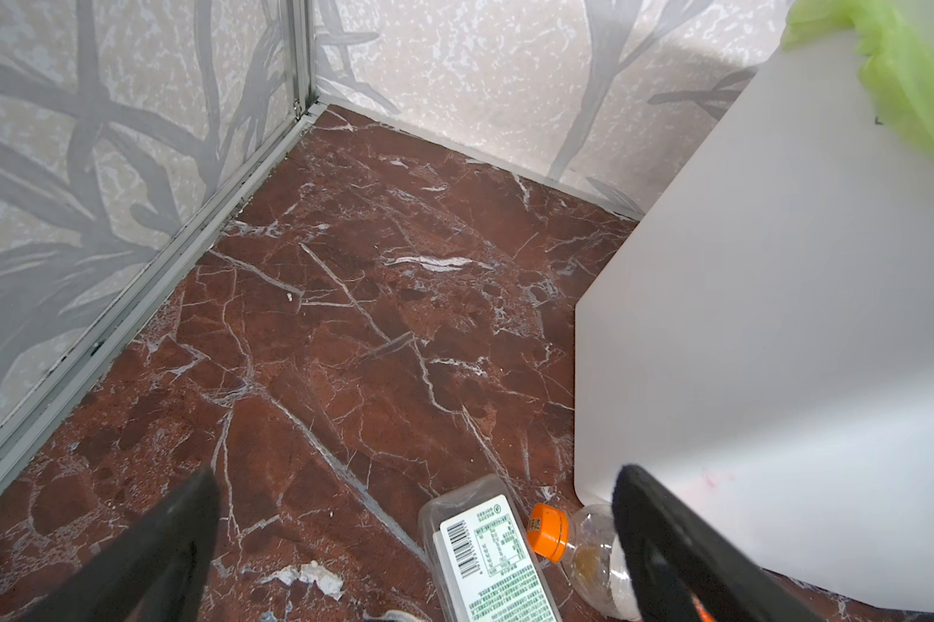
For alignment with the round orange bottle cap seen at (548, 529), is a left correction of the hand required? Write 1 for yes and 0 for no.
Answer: 0
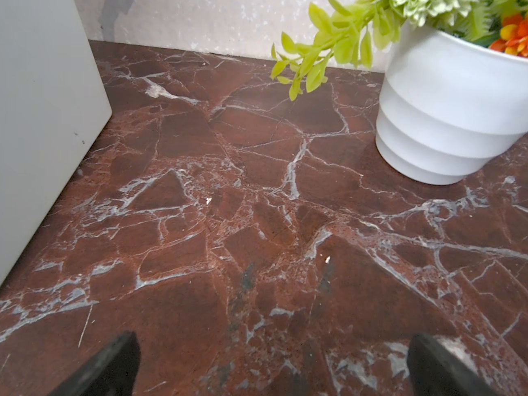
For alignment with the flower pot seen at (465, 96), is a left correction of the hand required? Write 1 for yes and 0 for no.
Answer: 0
